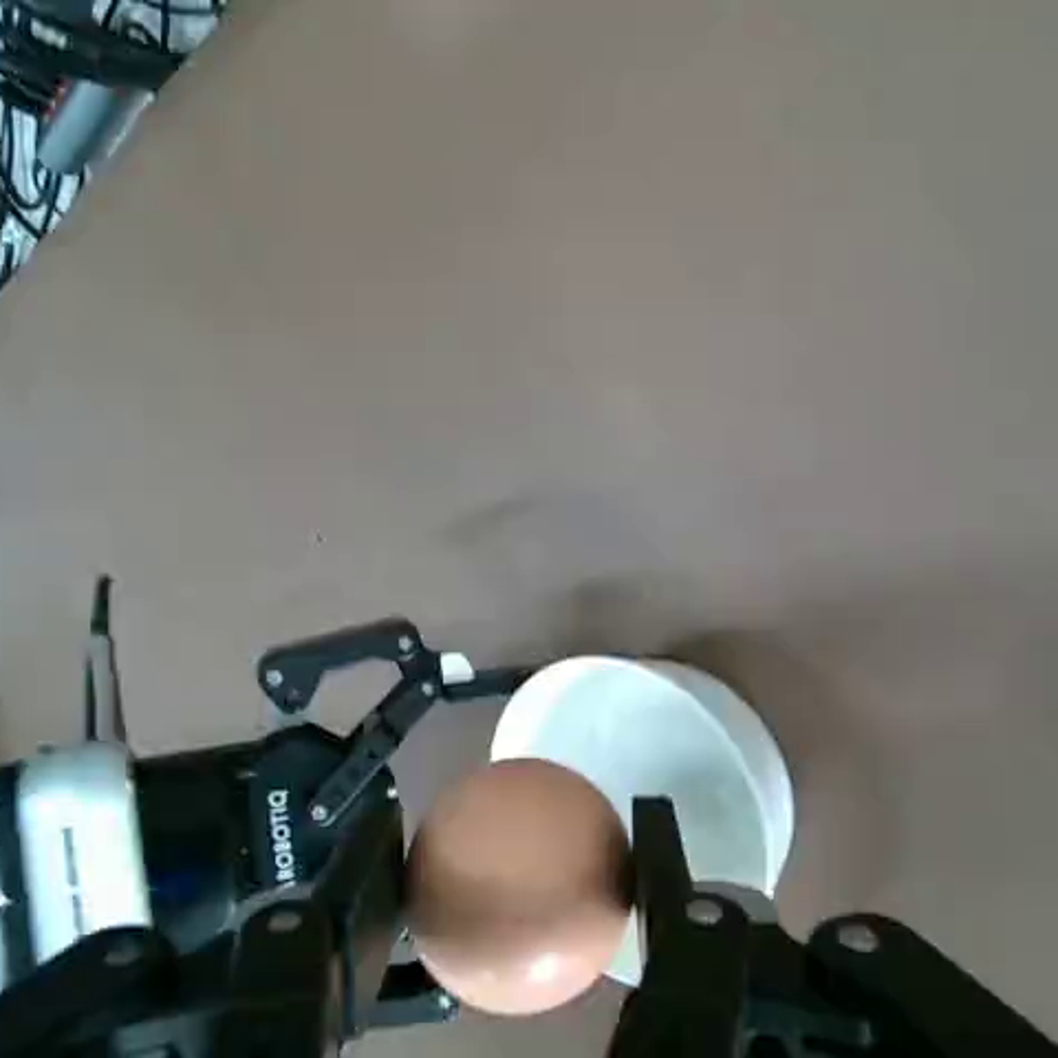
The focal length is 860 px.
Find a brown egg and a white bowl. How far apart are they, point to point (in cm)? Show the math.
Brown egg: pixel (519, 854), depth ≈ 14.7 cm
White bowl: pixel (646, 728), depth ≈ 29.1 cm
Offset across the image ≈ 3.7 cm
Depth offset = 29.1 − 14.7 = 14.4 cm
Straight-line distance = √(offset across the image² + depth offset²) = √(3.7² + 14.4²) = 14.9 cm
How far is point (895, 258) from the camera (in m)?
0.264
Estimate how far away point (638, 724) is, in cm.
29.2
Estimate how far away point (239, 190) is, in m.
0.474
